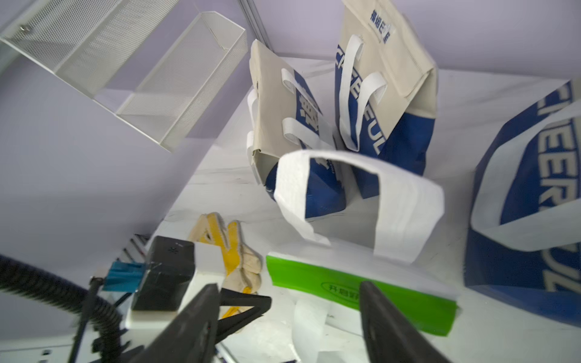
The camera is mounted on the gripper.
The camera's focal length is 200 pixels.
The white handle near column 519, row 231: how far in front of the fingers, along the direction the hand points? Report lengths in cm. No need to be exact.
8 centimeters forward.
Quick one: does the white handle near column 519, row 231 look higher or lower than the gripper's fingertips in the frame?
In the frame, the white handle near column 519, row 231 appears higher than the gripper's fingertips.
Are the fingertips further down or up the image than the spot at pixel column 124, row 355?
In the image, the fingertips appear further up.
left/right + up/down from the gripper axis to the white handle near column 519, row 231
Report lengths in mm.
It's 206 millimeters to the right and 33 millimeters down.
